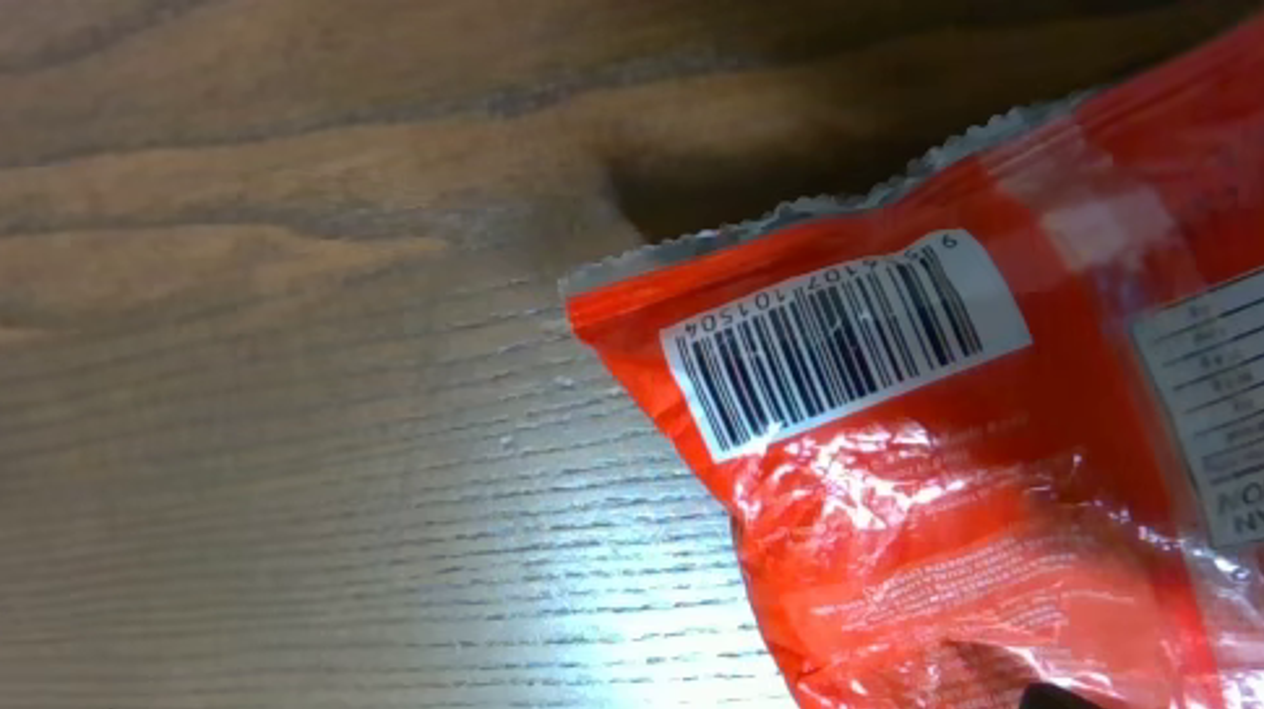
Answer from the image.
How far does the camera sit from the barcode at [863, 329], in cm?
11.3 centimetres

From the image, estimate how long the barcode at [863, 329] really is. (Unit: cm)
4.3 centimetres

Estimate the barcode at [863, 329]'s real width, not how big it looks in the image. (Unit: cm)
2.0 centimetres

